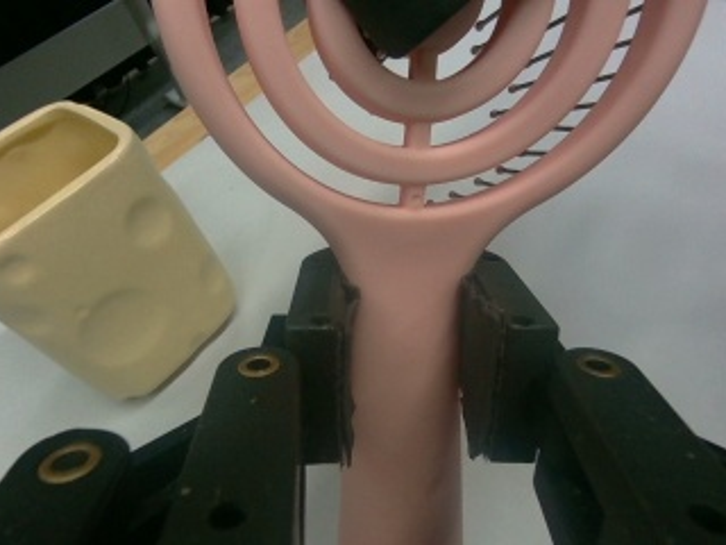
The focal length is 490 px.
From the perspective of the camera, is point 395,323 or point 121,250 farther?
point 121,250

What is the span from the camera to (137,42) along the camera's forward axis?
156.4 cm

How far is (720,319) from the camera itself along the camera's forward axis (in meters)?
0.21

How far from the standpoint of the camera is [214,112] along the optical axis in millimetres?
68

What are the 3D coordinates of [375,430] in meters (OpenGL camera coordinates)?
(0.002, -0.029, -0.091)

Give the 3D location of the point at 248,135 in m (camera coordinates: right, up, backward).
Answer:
(-0.017, 0.020, -0.071)

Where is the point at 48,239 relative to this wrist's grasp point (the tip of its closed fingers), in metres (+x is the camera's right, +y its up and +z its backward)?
(-0.118, 0.019, -0.057)

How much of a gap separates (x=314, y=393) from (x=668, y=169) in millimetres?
265

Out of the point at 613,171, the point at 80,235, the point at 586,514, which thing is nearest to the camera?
the point at 586,514

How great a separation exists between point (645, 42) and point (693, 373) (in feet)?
0.57

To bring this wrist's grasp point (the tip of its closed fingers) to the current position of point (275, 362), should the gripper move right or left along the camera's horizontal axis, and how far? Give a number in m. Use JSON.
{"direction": "left", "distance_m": 0.020}

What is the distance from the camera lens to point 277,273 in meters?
0.28

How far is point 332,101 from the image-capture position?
15.12 inches

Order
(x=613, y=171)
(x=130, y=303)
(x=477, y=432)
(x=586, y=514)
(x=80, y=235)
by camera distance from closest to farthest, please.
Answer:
(x=586, y=514) → (x=477, y=432) → (x=80, y=235) → (x=130, y=303) → (x=613, y=171)

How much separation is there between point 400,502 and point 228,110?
73 mm

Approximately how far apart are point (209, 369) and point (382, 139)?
190 mm

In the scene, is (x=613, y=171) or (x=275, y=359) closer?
(x=275, y=359)

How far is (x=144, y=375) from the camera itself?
228mm

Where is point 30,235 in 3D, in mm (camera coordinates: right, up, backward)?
(-114, 13, -165)

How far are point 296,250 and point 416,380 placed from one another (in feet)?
0.67

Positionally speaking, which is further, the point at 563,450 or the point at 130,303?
the point at 130,303

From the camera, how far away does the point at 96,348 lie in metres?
0.20

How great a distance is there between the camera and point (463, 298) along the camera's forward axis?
0.09 m

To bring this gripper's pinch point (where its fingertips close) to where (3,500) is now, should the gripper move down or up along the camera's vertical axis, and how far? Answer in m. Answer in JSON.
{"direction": "down", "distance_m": 0.016}

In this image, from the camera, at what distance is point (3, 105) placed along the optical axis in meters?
1.37

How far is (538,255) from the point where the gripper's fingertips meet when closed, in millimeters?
157

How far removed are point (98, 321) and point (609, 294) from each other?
221 millimetres
